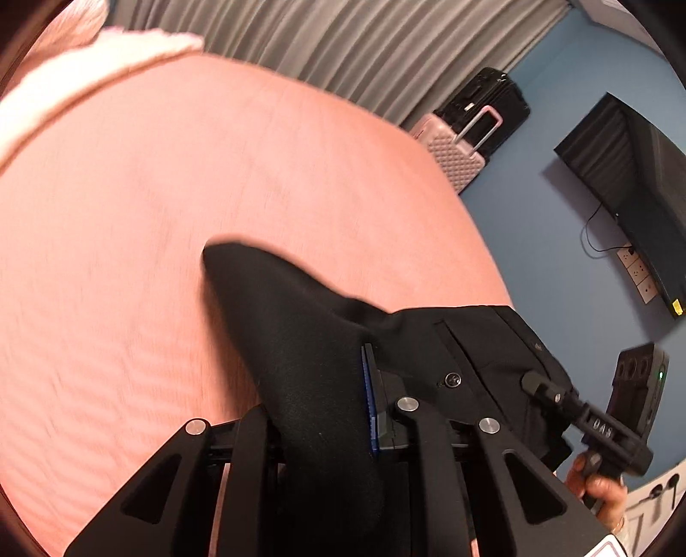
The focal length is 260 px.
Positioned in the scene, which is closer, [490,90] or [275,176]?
[275,176]

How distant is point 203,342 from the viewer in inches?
7.95

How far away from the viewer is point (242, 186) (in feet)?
1.068

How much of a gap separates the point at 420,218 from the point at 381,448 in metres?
0.544

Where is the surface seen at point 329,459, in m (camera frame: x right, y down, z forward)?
(-0.005, 0.053, 0.072)

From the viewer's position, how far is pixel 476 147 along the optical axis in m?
1.252

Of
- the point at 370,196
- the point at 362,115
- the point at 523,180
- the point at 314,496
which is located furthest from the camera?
the point at 523,180

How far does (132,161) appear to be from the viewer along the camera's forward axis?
0.244 m

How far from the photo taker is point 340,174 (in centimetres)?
47.5

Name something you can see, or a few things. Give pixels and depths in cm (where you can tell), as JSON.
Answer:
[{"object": "pink bedspread", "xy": [150, 214], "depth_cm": 23.0}, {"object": "black pants", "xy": [300, 343]}]

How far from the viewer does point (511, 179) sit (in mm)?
1202

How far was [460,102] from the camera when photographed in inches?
44.81

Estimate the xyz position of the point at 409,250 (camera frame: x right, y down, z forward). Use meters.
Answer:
(0.110, -0.065, 0.446)

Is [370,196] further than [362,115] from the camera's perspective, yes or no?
No

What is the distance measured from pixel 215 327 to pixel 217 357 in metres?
0.028

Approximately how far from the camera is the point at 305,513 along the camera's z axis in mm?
64

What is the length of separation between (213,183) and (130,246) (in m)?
0.145

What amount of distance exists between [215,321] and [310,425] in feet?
0.572
